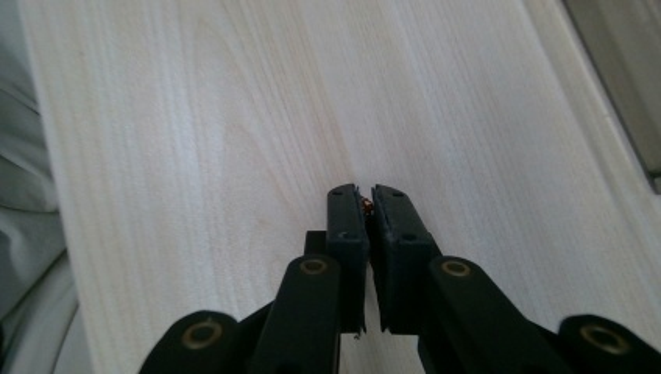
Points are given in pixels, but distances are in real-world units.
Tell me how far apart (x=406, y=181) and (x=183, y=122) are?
84 millimetres

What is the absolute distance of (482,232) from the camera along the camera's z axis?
0.118 metres

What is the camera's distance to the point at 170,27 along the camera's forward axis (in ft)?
0.427

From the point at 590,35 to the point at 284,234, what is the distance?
134 mm

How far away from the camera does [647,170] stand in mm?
117

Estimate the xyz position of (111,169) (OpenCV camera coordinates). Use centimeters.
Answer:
(-8.0, -0.6, 12.4)

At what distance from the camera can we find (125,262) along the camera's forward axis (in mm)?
119

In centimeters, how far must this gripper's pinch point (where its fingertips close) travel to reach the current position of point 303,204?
2.0

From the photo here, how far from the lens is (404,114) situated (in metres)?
0.124

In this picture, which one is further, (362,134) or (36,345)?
(36,345)

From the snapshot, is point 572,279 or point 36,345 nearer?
point 572,279

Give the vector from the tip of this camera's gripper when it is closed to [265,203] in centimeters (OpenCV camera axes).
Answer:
(-3.2, -0.1, 0.8)

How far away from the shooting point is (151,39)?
0.426 feet

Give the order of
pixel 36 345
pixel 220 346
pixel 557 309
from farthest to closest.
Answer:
pixel 36 345 > pixel 557 309 > pixel 220 346

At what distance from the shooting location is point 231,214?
0.121 m

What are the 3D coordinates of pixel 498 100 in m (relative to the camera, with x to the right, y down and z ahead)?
(0.061, -0.032, 0.123)

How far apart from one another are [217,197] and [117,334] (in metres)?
0.058

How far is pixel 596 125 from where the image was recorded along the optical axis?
121 millimetres

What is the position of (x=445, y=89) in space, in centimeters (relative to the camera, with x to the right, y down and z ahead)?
(4.2, -3.6, 12.4)

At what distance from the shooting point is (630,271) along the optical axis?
115mm

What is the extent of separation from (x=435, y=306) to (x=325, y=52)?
9.9 cm

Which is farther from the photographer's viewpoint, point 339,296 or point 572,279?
point 572,279

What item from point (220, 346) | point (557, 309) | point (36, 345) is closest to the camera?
point (220, 346)

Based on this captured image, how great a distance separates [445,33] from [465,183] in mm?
57

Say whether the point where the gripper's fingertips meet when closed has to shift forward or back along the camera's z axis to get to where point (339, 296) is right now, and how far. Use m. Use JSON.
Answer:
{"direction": "back", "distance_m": 0.050}

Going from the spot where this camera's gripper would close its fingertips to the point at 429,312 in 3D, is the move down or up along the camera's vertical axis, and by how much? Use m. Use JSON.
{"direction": "down", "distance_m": 0.019}
